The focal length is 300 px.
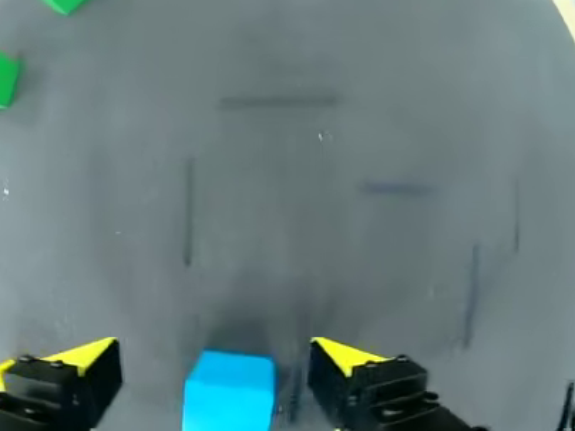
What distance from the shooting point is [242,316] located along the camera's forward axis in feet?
0.372

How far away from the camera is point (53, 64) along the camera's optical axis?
0.118 metres

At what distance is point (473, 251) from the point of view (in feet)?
0.393

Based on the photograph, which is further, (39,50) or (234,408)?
(39,50)

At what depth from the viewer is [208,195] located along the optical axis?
116 mm

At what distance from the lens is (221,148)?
11.8cm

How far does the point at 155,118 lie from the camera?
0.386 ft

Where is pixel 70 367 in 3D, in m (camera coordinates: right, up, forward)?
(-0.059, -0.043, 0.060)

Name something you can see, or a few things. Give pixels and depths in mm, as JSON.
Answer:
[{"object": "blue cube", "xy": [228, 403], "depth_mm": 82}]

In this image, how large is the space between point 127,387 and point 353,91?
16.8cm

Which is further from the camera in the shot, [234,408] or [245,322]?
[245,322]

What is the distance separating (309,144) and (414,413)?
10.1 centimetres

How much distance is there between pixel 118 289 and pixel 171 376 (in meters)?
0.045

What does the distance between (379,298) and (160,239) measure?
0.304ft

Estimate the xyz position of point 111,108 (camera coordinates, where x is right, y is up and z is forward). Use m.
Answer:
(-0.079, 0.052, 0.117)

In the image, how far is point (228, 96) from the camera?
0.394ft

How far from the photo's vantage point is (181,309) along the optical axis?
0.368ft
